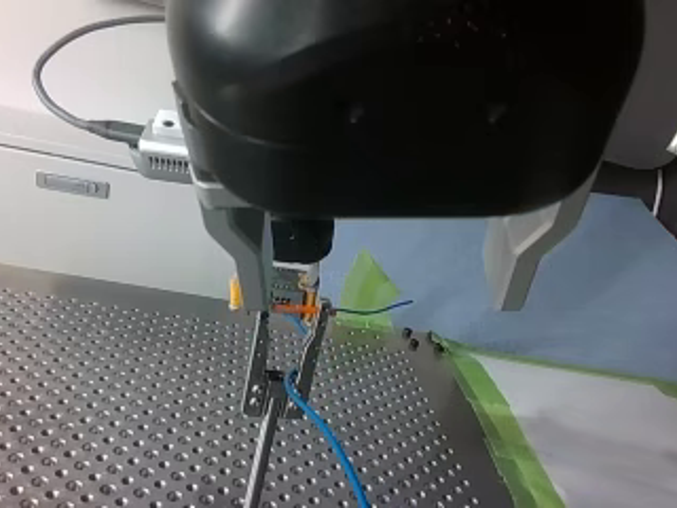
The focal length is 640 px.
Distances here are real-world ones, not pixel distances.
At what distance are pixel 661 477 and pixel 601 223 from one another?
2.151 ft

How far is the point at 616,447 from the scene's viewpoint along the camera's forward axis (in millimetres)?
608

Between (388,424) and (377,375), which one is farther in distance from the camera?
(377,375)

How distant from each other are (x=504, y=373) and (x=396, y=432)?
8.53 inches

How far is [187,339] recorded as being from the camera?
1.987 feet

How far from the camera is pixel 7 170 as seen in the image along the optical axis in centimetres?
107.9

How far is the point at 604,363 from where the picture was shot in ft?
2.782

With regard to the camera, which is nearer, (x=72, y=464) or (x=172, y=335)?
(x=72, y=464)

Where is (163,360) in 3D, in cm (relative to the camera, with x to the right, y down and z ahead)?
(-15.2, 9.3, 55.8)

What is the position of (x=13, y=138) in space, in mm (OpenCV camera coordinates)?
(-537, -190, 1068)

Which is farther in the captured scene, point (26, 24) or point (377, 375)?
point (26, 24)

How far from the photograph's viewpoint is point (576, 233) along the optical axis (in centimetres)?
111.1

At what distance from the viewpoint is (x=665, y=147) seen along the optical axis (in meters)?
1.174

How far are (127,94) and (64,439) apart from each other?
3.168 ft

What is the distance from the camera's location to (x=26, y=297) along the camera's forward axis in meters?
0.615

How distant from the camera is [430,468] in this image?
1.612 feet

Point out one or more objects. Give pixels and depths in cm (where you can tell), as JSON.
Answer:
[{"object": "clip", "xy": [276, 375], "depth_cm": 31.6}, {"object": "blue cable", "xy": [335, 443]}]

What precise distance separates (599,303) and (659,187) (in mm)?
394
